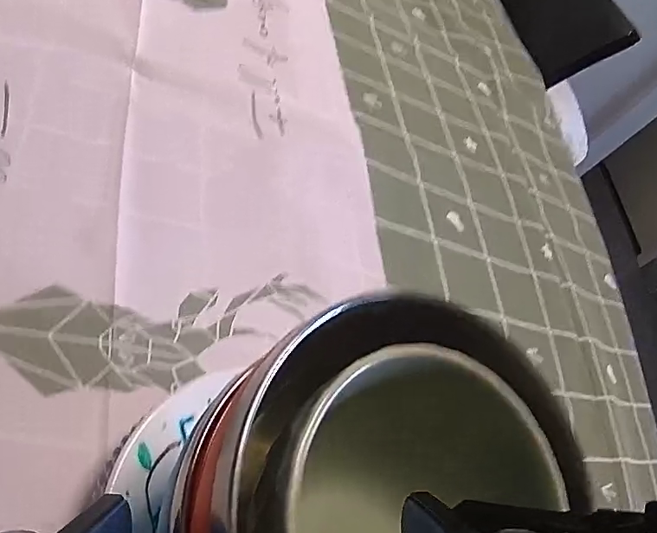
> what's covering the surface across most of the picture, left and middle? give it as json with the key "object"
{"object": "tablecloth"}
> Which is at less depth: the steel bowl at column 263, row 399 or the point at column 437, row 433?
The steel bowl.
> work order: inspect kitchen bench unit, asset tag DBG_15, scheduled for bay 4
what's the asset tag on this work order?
DBG_15
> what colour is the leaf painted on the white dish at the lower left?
green
> Give me the range from the camera to the point at column 170, row 279.
About 283 millimeters.
> If I'm looking through this camera, how far away is the point at column 457, row 64?
About 591 millimeters.
> From the camera, how far is the point at column 240, row 26?
About 425 millimeters.
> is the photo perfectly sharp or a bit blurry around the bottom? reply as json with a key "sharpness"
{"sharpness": "a bit blurry"}
